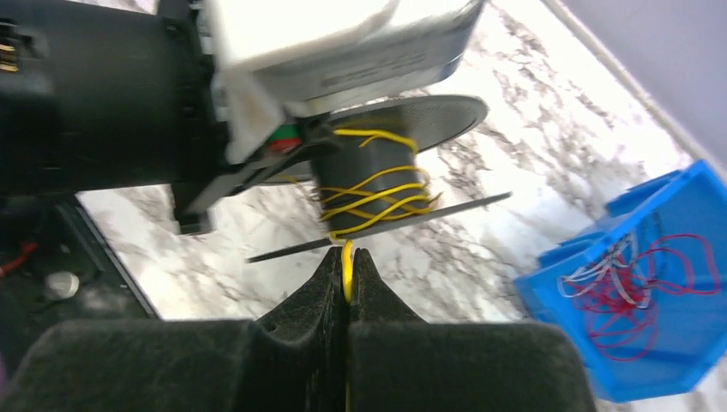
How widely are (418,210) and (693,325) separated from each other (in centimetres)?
36.9

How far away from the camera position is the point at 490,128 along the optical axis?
0.51 meters

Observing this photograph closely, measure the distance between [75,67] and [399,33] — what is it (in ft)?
0.28

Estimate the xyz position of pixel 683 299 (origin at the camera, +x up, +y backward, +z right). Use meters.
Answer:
(-0.109, -0.439, 0.380)

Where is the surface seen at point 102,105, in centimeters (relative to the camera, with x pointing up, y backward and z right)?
(2.8, -9.8, -7.0)

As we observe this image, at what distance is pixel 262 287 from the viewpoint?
16.17 inches

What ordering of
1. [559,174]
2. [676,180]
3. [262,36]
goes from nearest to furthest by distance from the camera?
[262,36], [676,180], [559,174]

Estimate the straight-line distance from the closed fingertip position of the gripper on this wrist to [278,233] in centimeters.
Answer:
29.6

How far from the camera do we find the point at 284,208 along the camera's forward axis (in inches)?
17.28

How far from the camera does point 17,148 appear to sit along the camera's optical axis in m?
0.09

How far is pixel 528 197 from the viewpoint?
492 millimetres

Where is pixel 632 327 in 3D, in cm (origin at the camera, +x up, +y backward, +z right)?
(-14.5, -44.7, 32.4)

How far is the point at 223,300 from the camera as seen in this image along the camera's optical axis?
401 millimetres

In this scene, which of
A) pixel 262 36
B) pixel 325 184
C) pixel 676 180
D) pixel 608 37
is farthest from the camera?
pixel 608 37

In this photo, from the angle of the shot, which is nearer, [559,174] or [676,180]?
[676,180]

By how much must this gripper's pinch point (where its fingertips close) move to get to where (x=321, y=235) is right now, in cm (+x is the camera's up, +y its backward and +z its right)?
(-1.3, -28.7, -4.7)

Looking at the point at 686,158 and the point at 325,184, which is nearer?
the point at 325,184

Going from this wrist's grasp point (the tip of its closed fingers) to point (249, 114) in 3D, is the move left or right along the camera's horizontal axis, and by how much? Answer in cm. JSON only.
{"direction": "left", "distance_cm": 2.3}

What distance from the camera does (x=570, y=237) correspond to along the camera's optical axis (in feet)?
1.59

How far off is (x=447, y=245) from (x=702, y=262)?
31.2cm

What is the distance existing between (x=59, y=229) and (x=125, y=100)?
15.44 inches

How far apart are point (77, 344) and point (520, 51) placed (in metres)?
0.64

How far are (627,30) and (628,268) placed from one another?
361 mm

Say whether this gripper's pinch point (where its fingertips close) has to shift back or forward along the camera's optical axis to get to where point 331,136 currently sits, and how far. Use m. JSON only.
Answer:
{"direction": "forward", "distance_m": 0.059}

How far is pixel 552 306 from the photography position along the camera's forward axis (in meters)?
0.40

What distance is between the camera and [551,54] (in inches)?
22.38

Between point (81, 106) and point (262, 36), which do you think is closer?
point (262, 36)
